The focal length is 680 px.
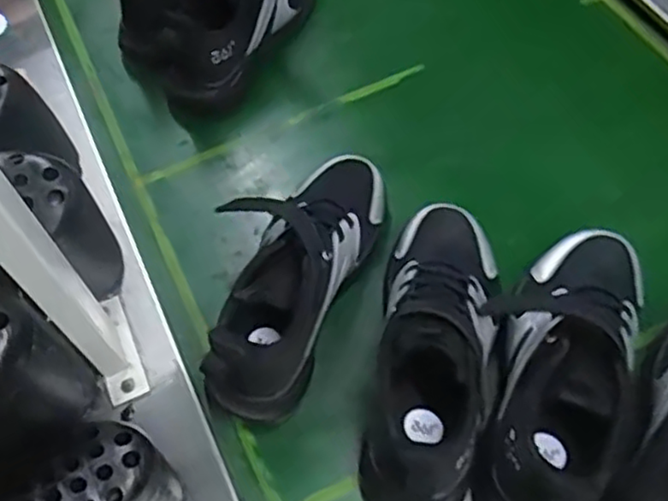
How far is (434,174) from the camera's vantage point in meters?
0.641

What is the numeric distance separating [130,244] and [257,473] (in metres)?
0.223

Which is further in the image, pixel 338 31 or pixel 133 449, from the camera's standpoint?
pixel 338 31

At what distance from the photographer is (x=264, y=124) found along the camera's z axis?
0.670 meters

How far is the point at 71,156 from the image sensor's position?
23.68 inches

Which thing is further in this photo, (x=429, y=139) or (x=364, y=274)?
(x=429, y=139)

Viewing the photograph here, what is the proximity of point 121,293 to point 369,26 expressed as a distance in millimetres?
386

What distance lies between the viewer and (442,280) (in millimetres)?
517

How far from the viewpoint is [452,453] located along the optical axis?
44.9 centimetres

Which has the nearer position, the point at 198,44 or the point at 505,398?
the point at 505,398

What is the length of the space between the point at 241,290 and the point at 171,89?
0.957ft

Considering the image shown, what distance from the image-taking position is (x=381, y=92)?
692mm

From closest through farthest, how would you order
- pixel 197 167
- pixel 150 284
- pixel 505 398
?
pixel 505 398 → pixel 150 284 → pixel 197 167

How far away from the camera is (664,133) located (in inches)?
26.83

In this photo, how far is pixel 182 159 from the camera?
25.85 inches

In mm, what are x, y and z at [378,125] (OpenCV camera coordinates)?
(43, -124, 671)

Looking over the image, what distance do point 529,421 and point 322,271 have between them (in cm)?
17.4

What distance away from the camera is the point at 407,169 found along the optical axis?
2.107 ft

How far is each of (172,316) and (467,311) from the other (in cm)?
24.5

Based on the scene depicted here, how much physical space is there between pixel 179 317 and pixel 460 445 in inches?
10.15

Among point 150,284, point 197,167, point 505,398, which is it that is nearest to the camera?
point 505,398

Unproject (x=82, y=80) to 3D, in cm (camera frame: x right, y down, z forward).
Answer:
(-28.0, -18.9, 73.1)

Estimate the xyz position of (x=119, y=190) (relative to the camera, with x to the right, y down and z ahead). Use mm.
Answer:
(-201, -56, 624)
